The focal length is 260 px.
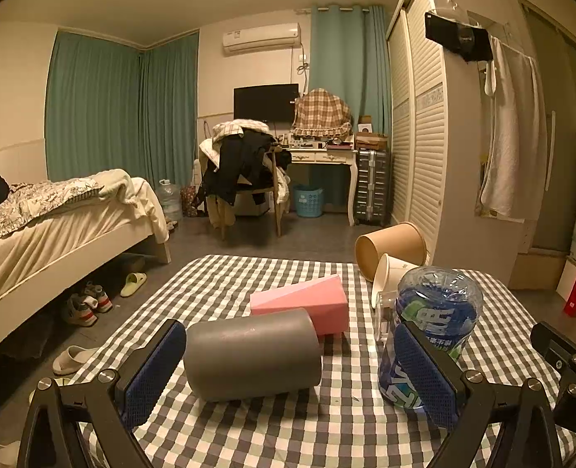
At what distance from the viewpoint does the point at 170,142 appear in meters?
3.09

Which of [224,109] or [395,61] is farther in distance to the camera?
[224,109]

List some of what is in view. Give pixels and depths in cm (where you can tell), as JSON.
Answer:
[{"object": "bed", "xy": [51, 232]}, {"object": "grey cup", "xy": [253, 354], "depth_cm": 17.1}, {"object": "wardrobe", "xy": [423, 132], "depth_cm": 152.7}, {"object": "blue plastic cup", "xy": [431, 335]}, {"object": "checked tablecloth", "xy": [282, 442], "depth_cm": 14.3}, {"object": "pink cup", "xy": [307, 302]}]

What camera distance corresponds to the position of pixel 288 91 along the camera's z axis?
250.4 centimetres

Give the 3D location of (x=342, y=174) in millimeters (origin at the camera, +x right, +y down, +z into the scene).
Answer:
(565, -625, 2580)

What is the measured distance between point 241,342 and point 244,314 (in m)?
0.14

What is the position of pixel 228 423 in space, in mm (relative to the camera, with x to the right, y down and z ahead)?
(-48, 151, 158)

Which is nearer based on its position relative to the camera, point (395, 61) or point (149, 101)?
point (395, 61)

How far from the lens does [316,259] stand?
5.625 feet

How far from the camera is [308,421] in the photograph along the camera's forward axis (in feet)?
0.54

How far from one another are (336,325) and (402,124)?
2.25 meters

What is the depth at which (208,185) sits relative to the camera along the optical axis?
1.87 metres

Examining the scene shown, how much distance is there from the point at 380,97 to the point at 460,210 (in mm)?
1836

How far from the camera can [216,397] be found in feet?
0.54

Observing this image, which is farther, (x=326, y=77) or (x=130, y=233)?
(x=326, y=77)

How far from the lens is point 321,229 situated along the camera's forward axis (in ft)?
7.60

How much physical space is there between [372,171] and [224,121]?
6.042 feet

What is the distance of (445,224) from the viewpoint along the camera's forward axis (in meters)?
1.14
